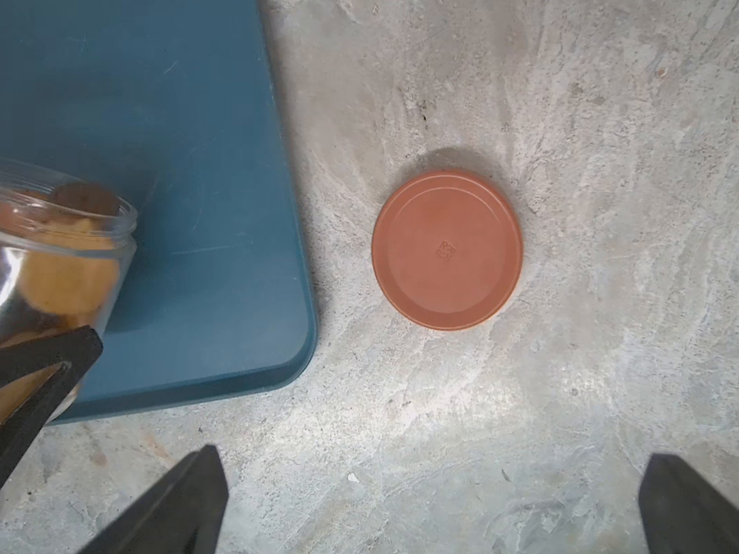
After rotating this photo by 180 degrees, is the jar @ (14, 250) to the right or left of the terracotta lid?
right
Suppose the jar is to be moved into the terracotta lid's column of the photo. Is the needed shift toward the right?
yes
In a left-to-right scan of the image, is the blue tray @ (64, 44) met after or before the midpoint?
before
